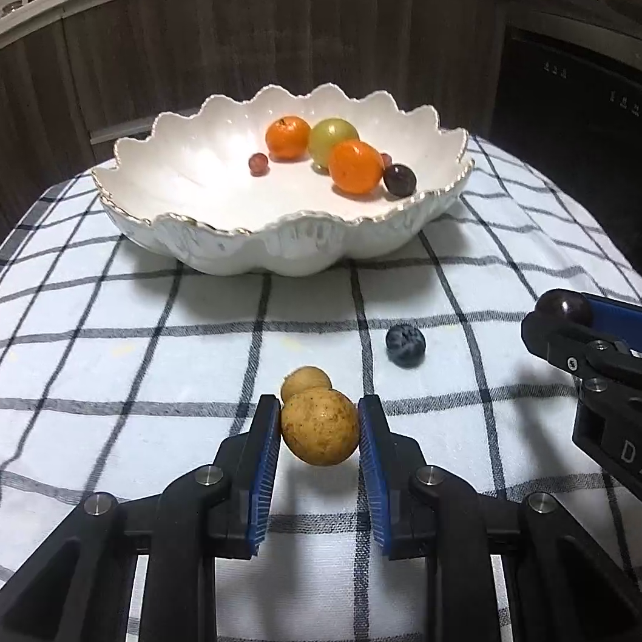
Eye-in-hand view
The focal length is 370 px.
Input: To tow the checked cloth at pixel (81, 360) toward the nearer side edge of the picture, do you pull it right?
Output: no
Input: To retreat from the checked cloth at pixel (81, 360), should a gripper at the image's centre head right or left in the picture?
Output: right
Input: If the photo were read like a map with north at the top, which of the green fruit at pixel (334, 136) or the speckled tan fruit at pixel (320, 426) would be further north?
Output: the green fruit
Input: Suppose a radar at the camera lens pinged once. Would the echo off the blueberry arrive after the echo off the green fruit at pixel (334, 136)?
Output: no
